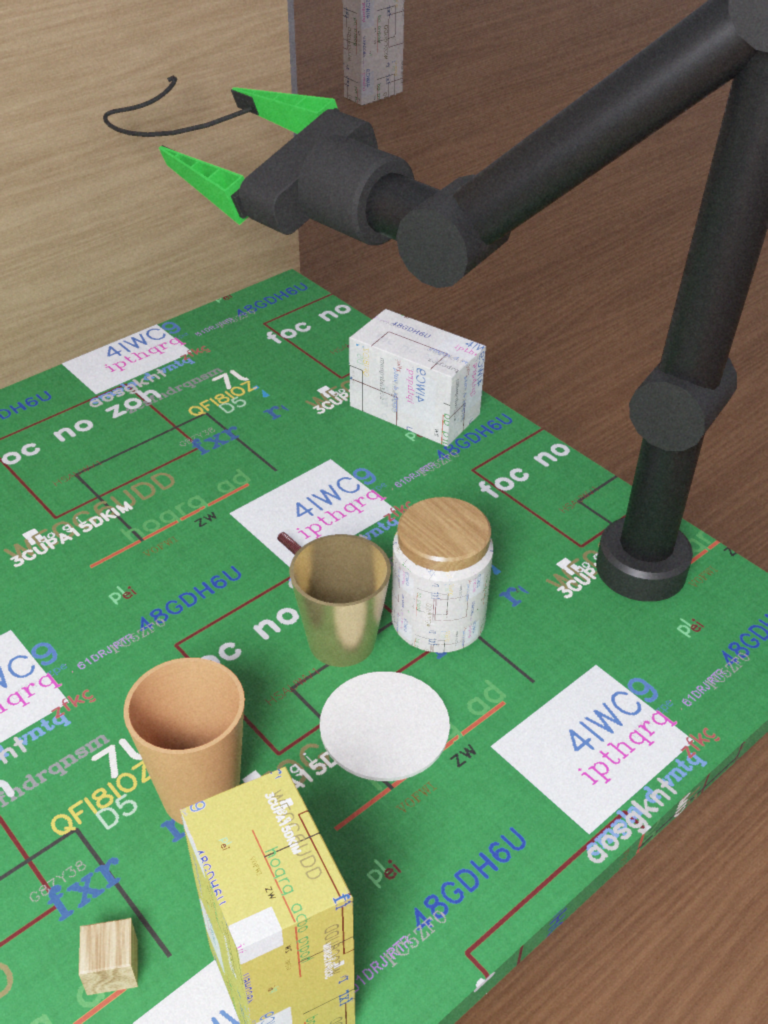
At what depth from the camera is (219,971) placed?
0.680 m

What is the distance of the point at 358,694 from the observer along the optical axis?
0.838 meters

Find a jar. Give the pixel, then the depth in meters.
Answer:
(441, 574), 0.812 meters

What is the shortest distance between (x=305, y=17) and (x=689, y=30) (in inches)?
139.67

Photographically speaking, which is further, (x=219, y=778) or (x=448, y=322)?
(x=448, y=322)

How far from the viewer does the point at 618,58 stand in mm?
3564

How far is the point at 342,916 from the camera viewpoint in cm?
55.6

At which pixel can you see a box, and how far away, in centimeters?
(273,904), 54.3 centimeters

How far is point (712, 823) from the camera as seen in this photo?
4.808 feet

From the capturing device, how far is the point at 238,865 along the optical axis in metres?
0.559

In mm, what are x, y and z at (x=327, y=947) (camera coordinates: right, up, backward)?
(-30, -231, -570)

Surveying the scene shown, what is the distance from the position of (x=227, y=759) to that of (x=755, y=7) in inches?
21.82

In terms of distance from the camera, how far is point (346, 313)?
1.248 m

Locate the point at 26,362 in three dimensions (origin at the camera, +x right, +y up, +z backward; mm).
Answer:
(-378, 158, -1137)

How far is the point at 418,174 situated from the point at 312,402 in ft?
6.466

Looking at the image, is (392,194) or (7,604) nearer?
(392,194)

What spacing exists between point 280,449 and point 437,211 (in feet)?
1.252

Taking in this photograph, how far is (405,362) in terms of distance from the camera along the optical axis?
40.78 inches

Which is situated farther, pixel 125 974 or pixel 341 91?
pixel 341 91
